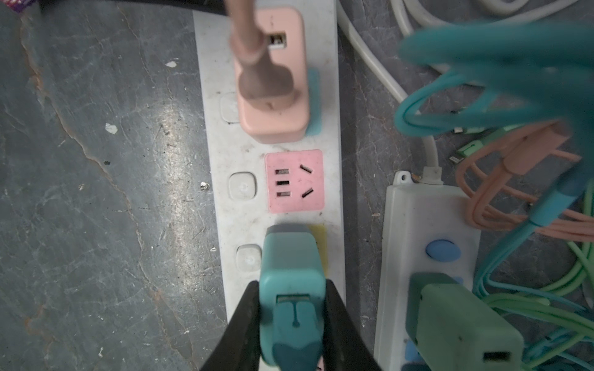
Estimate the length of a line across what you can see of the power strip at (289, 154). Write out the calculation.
Physical size ≈ 7.7 cm
Edges: (210, 163), (339, 149)
Apparent size = √((339 - 210)² + (163 - 149)²) = 130 px
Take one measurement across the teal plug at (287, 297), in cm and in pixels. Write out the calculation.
Physical size ≈ 2.5 cm
Edges: (259, 297), (324, 297)
Apparent size = 324 - 259 = 65 px
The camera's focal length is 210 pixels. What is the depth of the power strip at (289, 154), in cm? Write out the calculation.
Depth = focal length · physical size / apparent size = 210 · 7.7 / 130 = 12.4 cm
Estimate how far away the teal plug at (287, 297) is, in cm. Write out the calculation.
Depth = focal length · physical size / apparent size = 210 · 2.5 / 65 = 8.1 cm
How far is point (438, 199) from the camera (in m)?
0.130
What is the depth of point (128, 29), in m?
0.137
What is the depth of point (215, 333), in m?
0.168
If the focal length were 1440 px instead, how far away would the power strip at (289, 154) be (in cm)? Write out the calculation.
Depth = focal length · physical size / apparent size = 1440 · 7.7 / 130 = 85.3 cm
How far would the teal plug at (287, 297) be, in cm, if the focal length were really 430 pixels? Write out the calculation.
Depth = focal length · physical size / apparent size = 430 · 2.5 / 65 = 16.5 cm
